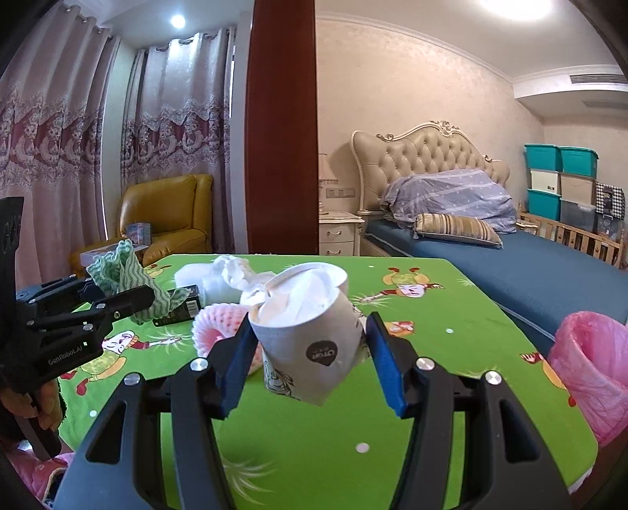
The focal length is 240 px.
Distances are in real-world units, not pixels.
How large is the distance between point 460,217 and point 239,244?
1534 millimetres

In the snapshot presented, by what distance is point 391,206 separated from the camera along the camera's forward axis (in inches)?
68.15

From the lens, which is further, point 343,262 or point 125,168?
point 125,168

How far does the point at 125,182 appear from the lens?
1591 millimetres

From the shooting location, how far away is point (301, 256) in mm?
622

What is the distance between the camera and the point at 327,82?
1799 mm

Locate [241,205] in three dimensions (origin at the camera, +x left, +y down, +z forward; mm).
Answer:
(509, -379, 1651)

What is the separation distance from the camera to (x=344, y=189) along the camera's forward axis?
2093 millimetres

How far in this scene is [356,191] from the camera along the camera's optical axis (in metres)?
2.105

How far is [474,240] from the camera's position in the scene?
1163 mm

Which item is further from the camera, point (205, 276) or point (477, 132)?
point (477, 132)

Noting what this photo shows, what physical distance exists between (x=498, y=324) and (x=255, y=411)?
35.3 centimetres

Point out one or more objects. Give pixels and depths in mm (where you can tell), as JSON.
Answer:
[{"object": "pink foam fruit net", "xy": [220, 326]}, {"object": "bed", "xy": [510, 259], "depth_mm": 925}, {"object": "white paper cup", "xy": [306, 334], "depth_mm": 90}, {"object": "pink-lined trash bin", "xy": [593, 369]}]

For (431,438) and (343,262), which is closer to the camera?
(431,438)

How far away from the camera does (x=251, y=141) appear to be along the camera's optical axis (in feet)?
2.615

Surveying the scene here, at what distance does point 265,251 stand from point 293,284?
831mm

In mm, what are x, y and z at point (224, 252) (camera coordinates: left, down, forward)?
(737, -50, 1925)

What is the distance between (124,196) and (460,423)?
7.473ft
